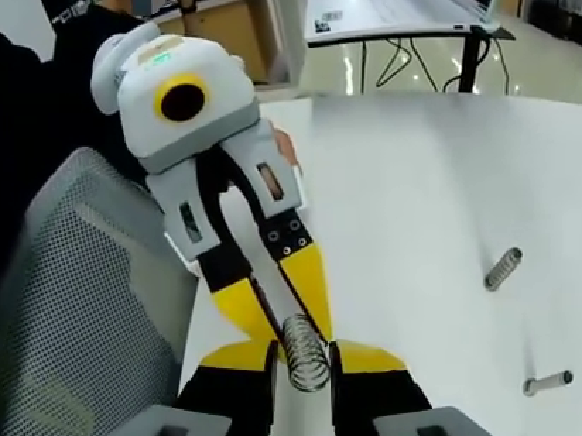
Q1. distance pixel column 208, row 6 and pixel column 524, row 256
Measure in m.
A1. The distance is about 2.08 meters.

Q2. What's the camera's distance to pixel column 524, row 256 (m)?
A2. 0.24 meters.

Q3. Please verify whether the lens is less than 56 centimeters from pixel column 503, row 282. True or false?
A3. True

